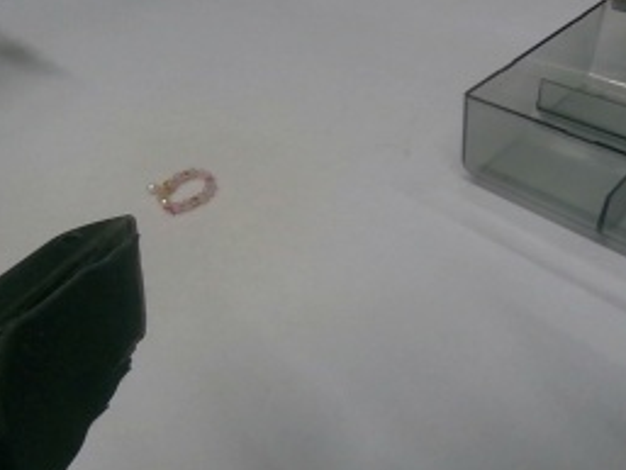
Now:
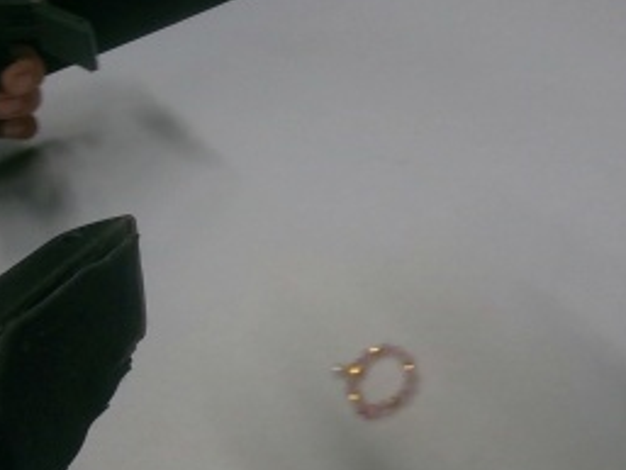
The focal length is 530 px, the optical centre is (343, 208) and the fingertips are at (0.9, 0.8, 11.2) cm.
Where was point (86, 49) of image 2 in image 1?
out of view
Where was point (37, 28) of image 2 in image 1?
out of view
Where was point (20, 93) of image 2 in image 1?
out of view
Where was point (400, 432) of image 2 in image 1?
[198, 217]
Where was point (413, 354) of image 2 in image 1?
[215, 173]
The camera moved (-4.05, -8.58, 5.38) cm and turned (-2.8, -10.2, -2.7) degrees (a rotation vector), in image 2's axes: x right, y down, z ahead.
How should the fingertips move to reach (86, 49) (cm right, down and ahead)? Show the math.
Same point in image 1: out of view, so can't triangulate
Depth by eye ≈ 27.0 cm
Right of the camera = (x − centre x) × depth ÷ focal length = (86 − 343) × 27.0 ÷ 530 = -13.1 cm
Down from the camera = (y − centre y) × depth ÷ focal length = (49 − 208) × 27.0 ÷ 530 = -8.1 cm
From the fingertips = (right, down, depth) − fingertips = (-13.1, -8.1, 27.0) − (0.9, 0.8, 11.2) = (-14.0, -8.9, 15.8) cm
Is that point where the fingertips would close? no
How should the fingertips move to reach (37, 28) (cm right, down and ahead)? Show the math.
Same point in image 1: out of view, so can't triangulate
Depth by eye ≈ 27.2 cm
Right of the camera ≈ -15.9 cm
Down from the camera ≈ -9.4 cm
From the fingertips = (right, down, depth) − fingertips = (-15.9, -9.4, 27.2) − (0.9, 0.8, 11.2) = (-16.8, -10.2, 16.0) cm
Is that point where the fingertips would close? no
